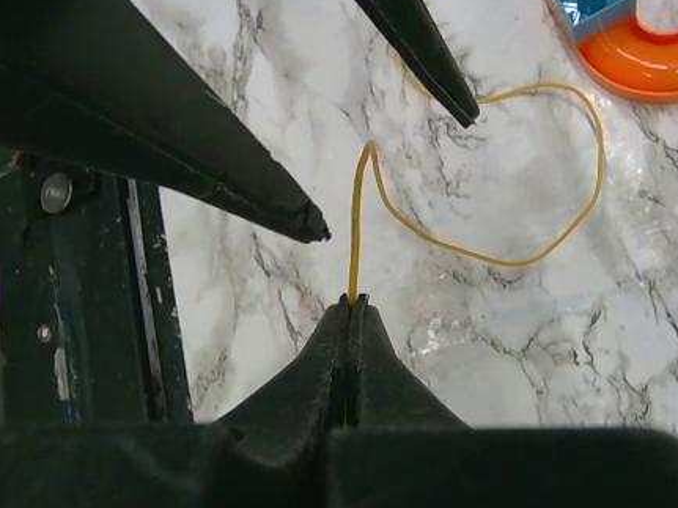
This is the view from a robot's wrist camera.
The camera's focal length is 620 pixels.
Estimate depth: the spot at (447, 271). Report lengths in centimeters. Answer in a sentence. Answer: The spot at (447, 271) sits 32.8 cm from the camera.
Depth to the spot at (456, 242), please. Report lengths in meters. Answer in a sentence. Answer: The range from the camera to the spot at (456, 242) is 0.328 m.
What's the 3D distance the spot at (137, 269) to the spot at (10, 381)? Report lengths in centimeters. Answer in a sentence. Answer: From the spot at (137, 269) to the spot at (10, 381) it is 13.0 cm.
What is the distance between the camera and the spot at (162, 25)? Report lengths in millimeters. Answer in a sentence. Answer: Relative to the camera, the spot at (162, 25) sits at a depth of 449 mm.
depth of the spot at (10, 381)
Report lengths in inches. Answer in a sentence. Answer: The depth of the spot at (10, 381) is 18.0 in.
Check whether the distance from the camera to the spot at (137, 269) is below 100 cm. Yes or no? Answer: yes
